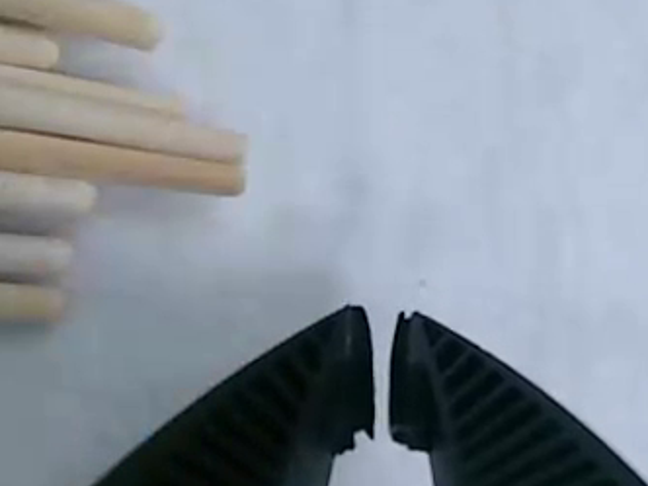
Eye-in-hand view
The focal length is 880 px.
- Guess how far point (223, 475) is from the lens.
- 10.1 centimetres
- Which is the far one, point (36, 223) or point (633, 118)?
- point (633, 118)
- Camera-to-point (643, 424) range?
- 16.8 centimetres
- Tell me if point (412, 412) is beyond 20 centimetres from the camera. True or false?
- false
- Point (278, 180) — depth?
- 15.9 centimetres
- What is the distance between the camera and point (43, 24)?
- 14.8 centimetres
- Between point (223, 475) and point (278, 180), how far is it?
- 6.9 centimetres
